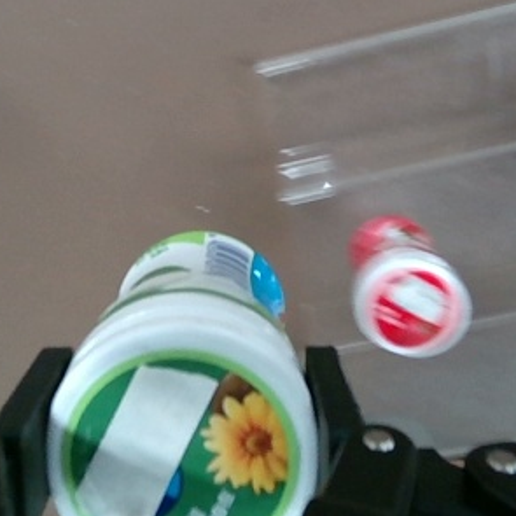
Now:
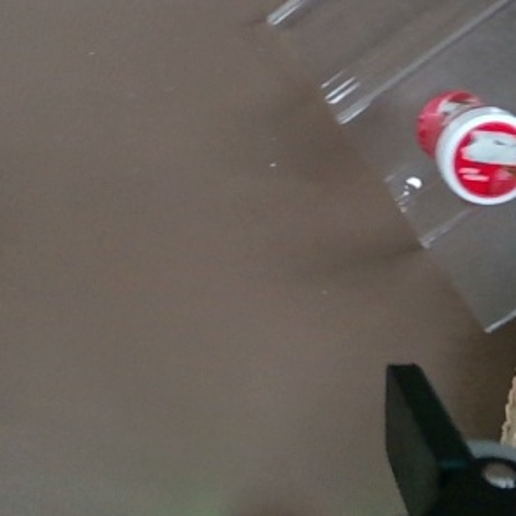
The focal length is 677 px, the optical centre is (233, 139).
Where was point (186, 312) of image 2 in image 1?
[51, 318]
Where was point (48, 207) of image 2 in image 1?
out of view
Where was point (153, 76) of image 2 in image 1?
[120, 71]
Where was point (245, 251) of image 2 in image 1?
hidden
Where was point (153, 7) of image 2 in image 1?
[149, 5]
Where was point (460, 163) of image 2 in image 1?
[378, 298]
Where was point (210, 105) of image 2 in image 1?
[164, 125]
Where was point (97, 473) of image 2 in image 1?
out of view
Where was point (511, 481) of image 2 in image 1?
on the gripper
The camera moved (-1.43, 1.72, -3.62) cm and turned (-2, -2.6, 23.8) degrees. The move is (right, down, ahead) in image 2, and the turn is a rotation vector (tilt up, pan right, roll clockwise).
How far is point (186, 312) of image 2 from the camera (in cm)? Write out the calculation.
Match in image 1: (51, 318)
Lens distortion: small
With the camera's turn undone = (51, 318) rotated by (2, 2.6, -23.8) degrees = (165, 343)
Parallax in y = 343 − 312 = 31 px
Pixels from centre = 343 − 139 = 204 px
Depth = (focal length × move down − pixels from centre × move ahead) / parallax = (677 × 1.72 − 204 × (-3.62)) / 31 = (1164.44 − (-738.48)) / 31 = 1902.92 / 31 = 61.4 cm
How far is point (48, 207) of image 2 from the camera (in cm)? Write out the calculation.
Match in image 1: out of view, so can't triangulate
Depth ≈ 58.5 cm
